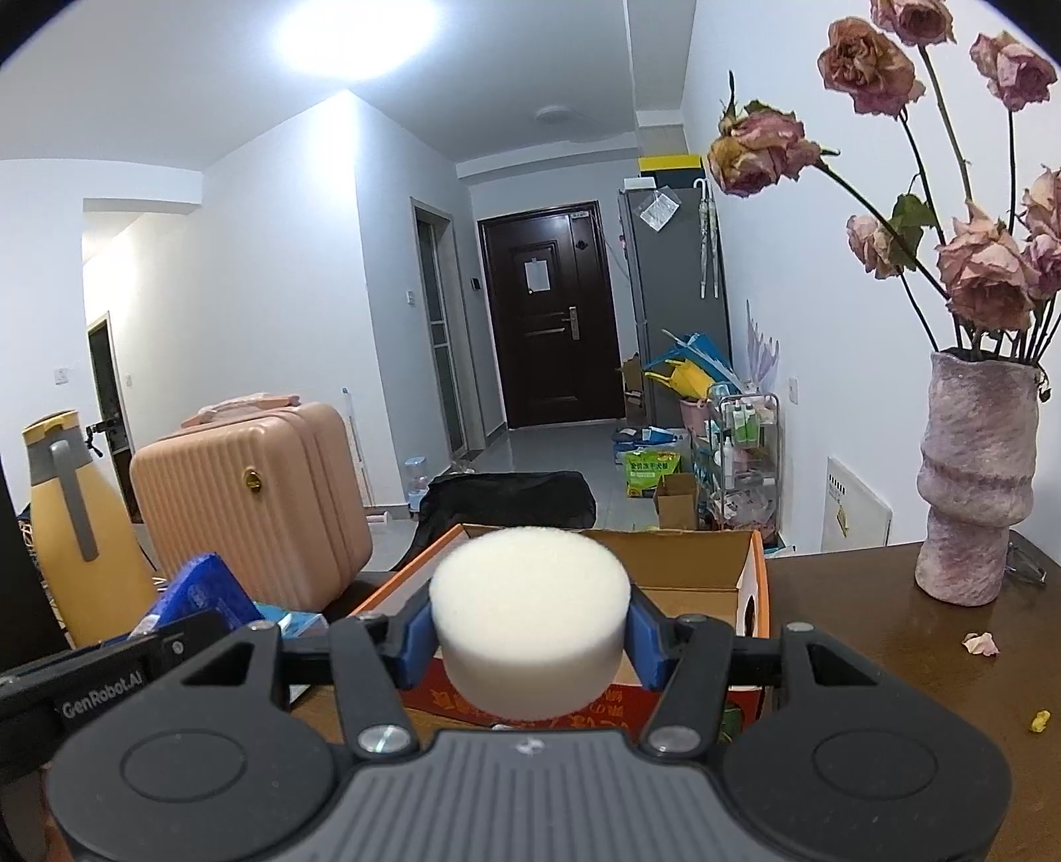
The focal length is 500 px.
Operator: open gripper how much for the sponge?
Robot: 0.044 m
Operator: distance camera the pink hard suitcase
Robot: 0.457 m
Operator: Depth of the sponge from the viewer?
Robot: 0.111 m
